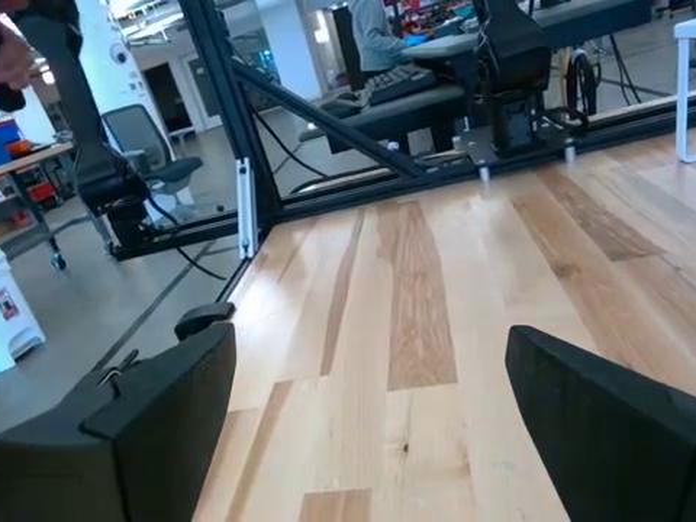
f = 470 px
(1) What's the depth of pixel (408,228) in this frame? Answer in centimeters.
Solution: Around 55.6cm
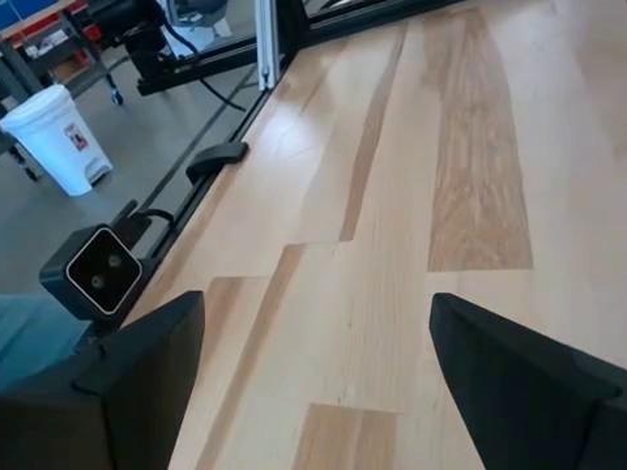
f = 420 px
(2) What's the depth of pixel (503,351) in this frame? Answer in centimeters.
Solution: Around 8.0cm
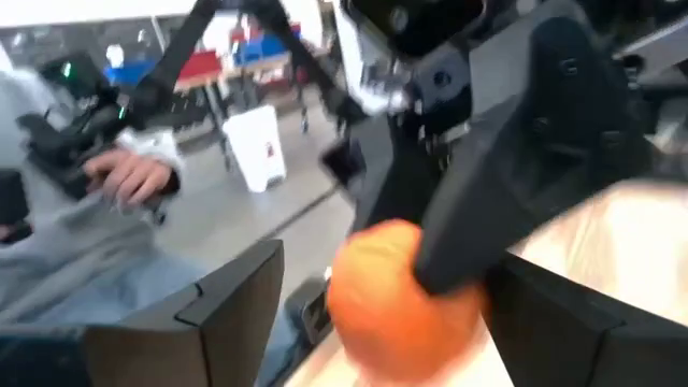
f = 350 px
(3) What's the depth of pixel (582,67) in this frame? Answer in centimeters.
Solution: Around 9.2cm
